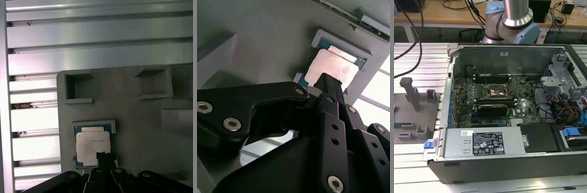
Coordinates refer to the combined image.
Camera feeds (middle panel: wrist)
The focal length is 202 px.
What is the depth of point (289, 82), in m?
0.119
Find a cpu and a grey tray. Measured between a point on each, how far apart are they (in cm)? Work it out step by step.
Cpu: pixel (327, 66), depth ≈ 19.2 cm
Grey tray: pixel (254, 26), depth ≈ 19.0 cm
Difference across the image ≈ 7.9 cm
Depth difference = 19.2 - 19.0 = 0.2 cm
Straight-line distance = √(difference across the image² + depth difference²) = √(7.9² + 0.2²) = 7.9 cm
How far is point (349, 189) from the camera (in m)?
0.064
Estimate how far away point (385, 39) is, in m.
0.167
